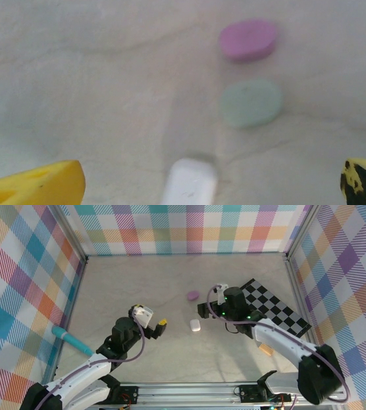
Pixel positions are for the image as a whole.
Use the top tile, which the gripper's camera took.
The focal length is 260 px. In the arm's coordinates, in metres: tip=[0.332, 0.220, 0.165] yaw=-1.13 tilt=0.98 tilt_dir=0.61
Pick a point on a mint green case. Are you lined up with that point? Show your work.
Mint green case: at (251, 103)
Spot straight below the gripper: (255, 198)
Gap right in the image ≈ 0.006 m
Gap up in the image ≈ 0.076 m
Image right, in the arm's axes = (cos(yaw), sin(yaw)) = (cos(-1.13), sin(-1.13)) = (0.427, -0.904)
Image up, in the arm's axes = (-sin(yaw), cos(yaw)) = (0.904, 0.427)
Move = gap right × image right + gap up × image up = 0.006 × (0.427, -0.904) + 0.076 × (0.904, 0.427) = (0.071, 0.027) m
New position = tip + move = (0.332, 0.220) + (0.071, 0.027) = (0.403, 0.247) m
Length of the move = √(0.071² + 0.027²) = 0.076 m
Lined up (within 0.02 m)? 0.076 ≥ 0.02, so no
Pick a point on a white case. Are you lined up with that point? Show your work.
White case: at (189, 194)
Spot straight below the gripper: (255, 198)
Gap right in the image ≈ -0.055 m
Gap up in the image ≈ 0.003 m
Image right, in the arm's axes = (cos(yaw), sin(yaw)) = (cos(-1.13), sin(-1.13)) = (0.427, -0.904)
Image up, in the arm's axes = (-sin(yaw), cos(yaw)) = (0.904, 0.427)
Move = gap right × image right + gap up × image up = -0.055 × (0.427, -0.904) + 0.003 × (0.904, 0.427) = (-0.021, 0.051) m
New position = tip + move = (0.332, 0.220) + (-0.021, 0.051) = (0.311, 0.271) m
Length of the move = √((-0.021)² + 0.051²) = 0.055 m
Lined up (within 0.02 m)? 0.055 ≥ 0.02, so no
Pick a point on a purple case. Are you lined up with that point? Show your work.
Purple case: at (247, 39)
Spot straight below the gripper: (255, 198)
Gap right in the image ≈ 0.009 m (measured in the arm's xy plane; from this camera angle, the point appears left of the landing spot)
Gap up in the image ≈ 0.145 m
Image right, in the arm's axes = (cos(yaw), sin(yaw)) = (cos(-1.13), sin(-1.13)) = (0.427, -0.904)
Image up, in the arm's axes = (-sin(yaw), cos(yaw)) = (0.904, 0.427)
Move = gap right × image right + gap up × image up = 0.009 × (0.427, -0.904) + 0.145 × (0.904, 0.427) = (0.135, 0.054) m
New position = tip + move = (0.332, 0.220) + (0.135, 0.054) = (0.467, 0.274) m
Length of the move = √(0.135² + 0.054²) = 0.145 m
Lined up (within 0.02 m)? 0.145 ≥ 0.02, so no
